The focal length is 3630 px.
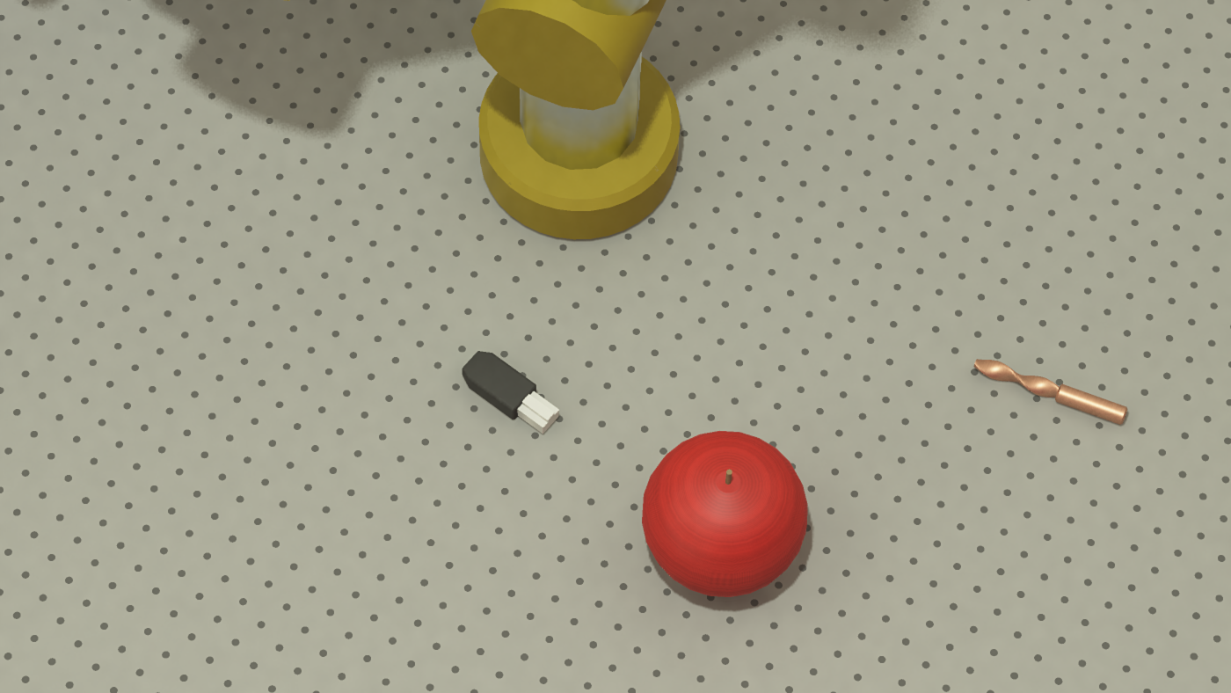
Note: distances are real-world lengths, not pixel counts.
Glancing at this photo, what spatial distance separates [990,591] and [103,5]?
0.509m

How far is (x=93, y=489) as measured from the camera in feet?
5.326

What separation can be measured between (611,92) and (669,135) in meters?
0.113

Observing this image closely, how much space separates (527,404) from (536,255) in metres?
0.083

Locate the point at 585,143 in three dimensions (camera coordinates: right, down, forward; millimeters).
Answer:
(-14, -92, 1641)

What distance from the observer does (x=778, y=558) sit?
1.566 metres

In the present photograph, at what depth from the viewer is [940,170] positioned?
5.594 ft

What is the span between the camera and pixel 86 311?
5.457ft

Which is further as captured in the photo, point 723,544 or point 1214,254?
point 1214,254

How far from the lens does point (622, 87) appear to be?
61.15 inches

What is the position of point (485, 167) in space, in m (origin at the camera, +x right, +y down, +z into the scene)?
(-0.060, -0.083, 1.679)

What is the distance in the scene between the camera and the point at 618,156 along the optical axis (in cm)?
166.3

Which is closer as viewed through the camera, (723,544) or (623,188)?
(723,544)

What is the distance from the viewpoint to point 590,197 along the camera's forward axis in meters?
1.655

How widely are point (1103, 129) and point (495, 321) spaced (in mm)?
304

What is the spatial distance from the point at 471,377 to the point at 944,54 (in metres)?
0.286

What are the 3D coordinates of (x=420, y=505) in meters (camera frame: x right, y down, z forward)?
(-0.087, 0.071, 1.623)

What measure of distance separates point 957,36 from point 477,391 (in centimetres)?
29.8

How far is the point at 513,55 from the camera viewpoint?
5.144 ft

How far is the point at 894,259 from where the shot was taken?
5.522 feet
